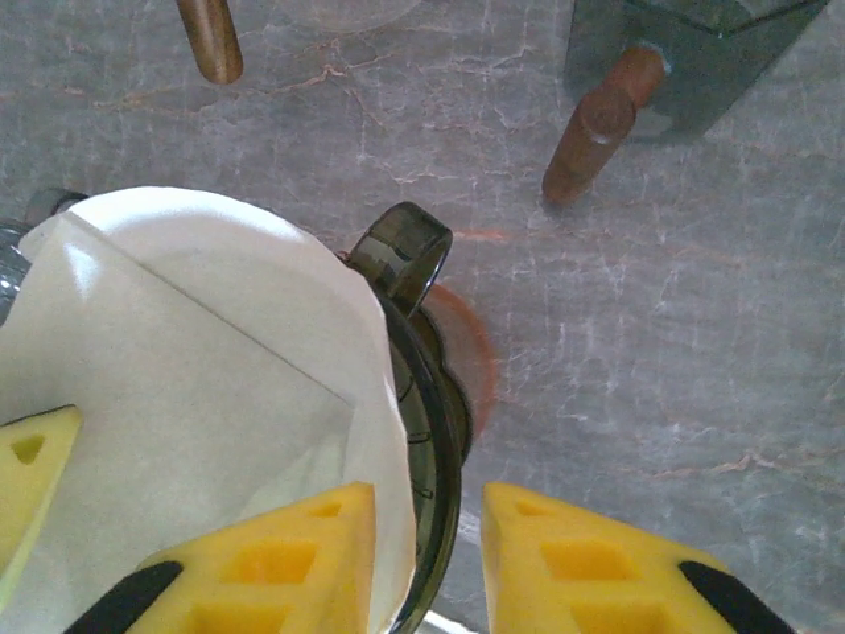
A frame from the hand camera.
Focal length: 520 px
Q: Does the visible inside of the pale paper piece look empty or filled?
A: It looks empty.
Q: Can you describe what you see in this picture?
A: A white paper filter sits in a dark see-through holder with a loop handle on a grey, veined surface, with brown handles near the top and yellow gripper fingers in front.
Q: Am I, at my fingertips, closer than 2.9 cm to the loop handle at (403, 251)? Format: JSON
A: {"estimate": false}
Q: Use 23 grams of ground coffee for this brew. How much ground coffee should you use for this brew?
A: You should use 23 grams of ground coffee.
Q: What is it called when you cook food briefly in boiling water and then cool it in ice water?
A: Blanching
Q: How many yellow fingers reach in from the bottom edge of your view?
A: Two
